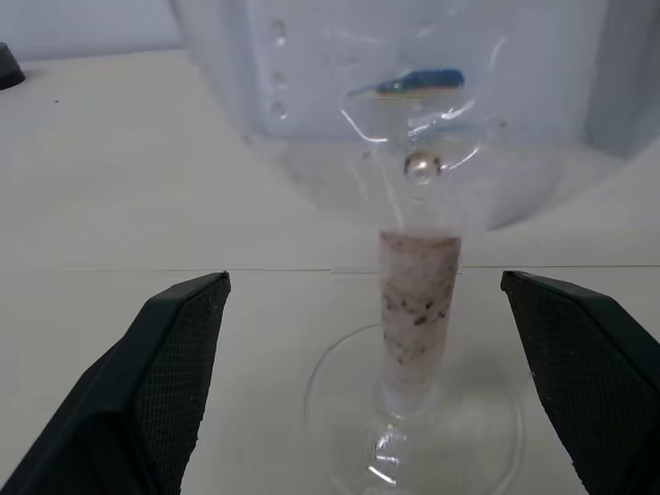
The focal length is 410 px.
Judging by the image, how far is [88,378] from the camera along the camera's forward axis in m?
0.06

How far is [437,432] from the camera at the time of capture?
14.6 cm

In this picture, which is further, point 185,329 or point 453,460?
point 453,460

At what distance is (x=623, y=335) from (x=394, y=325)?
4.8cm

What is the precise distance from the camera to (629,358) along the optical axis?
0.06 meters

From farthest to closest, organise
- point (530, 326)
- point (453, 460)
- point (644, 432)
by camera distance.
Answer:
1. point (453, 460)
2. point (530, 326)
3. point (644, 432)

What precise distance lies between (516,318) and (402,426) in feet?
0.24

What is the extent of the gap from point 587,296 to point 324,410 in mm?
108

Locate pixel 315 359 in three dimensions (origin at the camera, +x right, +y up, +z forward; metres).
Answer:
(-0.003, -0.046, 0.170)

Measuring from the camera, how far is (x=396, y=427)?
5.85 inches

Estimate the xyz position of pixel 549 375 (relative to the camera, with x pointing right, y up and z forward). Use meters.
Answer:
(0.047, -0.026, 0.084)

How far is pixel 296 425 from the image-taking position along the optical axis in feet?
0.50

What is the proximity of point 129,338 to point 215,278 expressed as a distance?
28mm

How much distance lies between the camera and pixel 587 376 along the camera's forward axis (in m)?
0.07

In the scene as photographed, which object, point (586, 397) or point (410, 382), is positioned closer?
point (586, 397)

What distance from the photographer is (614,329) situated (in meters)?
0.07

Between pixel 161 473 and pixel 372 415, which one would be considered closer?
pixel 161 473

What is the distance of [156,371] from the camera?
0.06m

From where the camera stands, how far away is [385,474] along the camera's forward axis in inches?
5.46

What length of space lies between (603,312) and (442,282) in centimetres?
3.1

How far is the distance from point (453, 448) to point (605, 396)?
87mm

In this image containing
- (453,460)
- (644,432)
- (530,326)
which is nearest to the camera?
(644,432)

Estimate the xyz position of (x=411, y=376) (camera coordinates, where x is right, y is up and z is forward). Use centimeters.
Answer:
(2.6, -3.7, 11.8)
